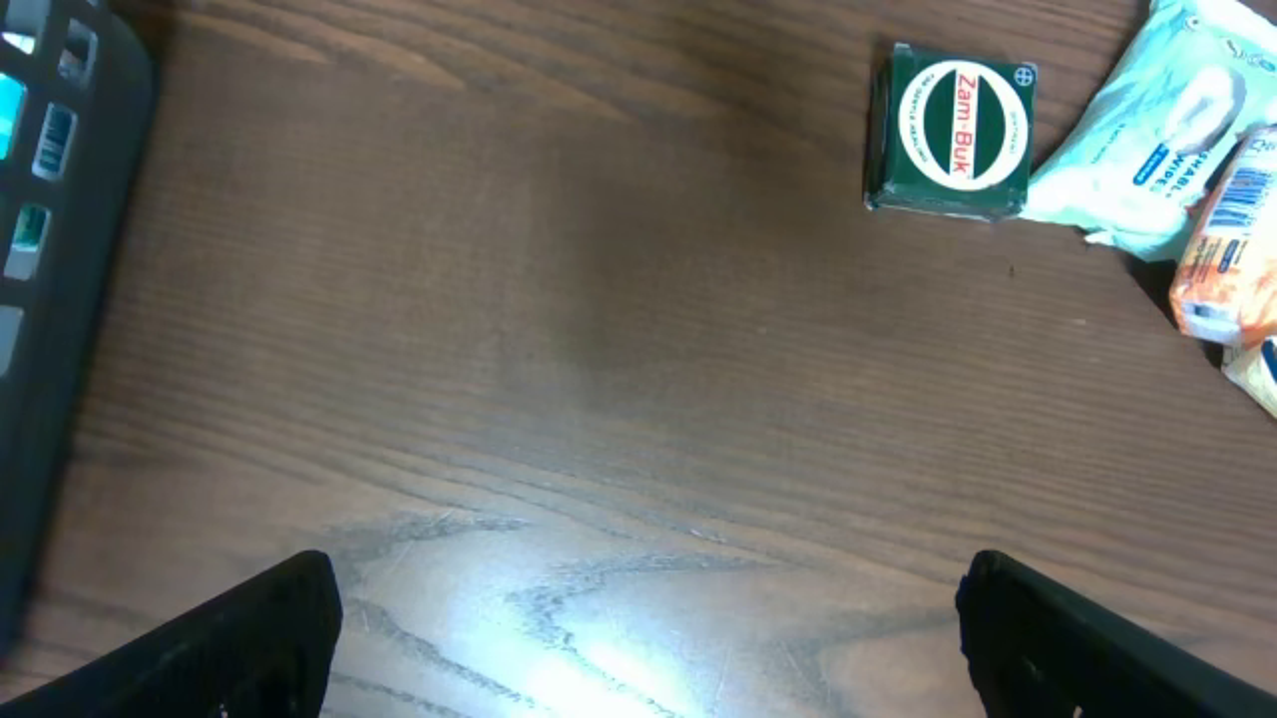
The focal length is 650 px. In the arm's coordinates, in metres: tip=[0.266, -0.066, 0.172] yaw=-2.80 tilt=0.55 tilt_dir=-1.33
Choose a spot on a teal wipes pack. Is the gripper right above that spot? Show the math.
Teal wipes pack: pixel (1186, 96)
Spot straight below the gripper: (615, 477)
Error right in the picture ≈ 0.231 m
Error up in the picture ≈ 0.158 m
Picture right, in the arm's axes = (cos(yaw), sin(yaw)) = (cos(-2.80), sin(-2.80)) = (-0.942, -0.335)
Picture up, in the arm's axes = (-sin(yaw), cos(yaw)) = (0.335, -0.942)
Move = error right * picture right + error up * picture up = 0.231 * (-0.942, -0.335) + 0.158 * (0.335, -0.942) = (-0.165, -0.226) m
Goal = tip + move = (0.266, -0.066) + (-0.165, -0.226) = (0.101, -0.292) m
Distance to move = sqrt((-0.165)^2 + (-0.226)^2) = 0.280 m
Lined up (within 0.02 m)? 0.280 >= 0.02, so no
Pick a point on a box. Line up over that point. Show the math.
Box: pixel (950, 106)
Spot straight below the gripper: (615, 477)
Error right in the picture ≈ 0.135 m
Error up in the picture ≈ 0.152 m
Picture right, in the arm's axes = (cos(yaw), sin(yaw)) = (cos(-2.80), sin(-2.80)) = (-0.942, -0.335)
Picture up, in the arm's axes = (-sin(yaw), cos(yaw)) = (0.335, -0.942)
Move = error right * picture right + error up * picture up = 0.135 * (-0.942, -0.335) + 0.152 * (0.335, -0.942) = (-0.076, -0.188) m
Goal = tip + move = (0.266, -0.066) + (-0.076, -0.188) = (0.190, -0.254) m
Distance to move = sqrt((-0.076)^2 + (-0.188)^2) = 0.203 m
Lined up before the move (within 0.02 m)? 0.203 >= 0.02, so no
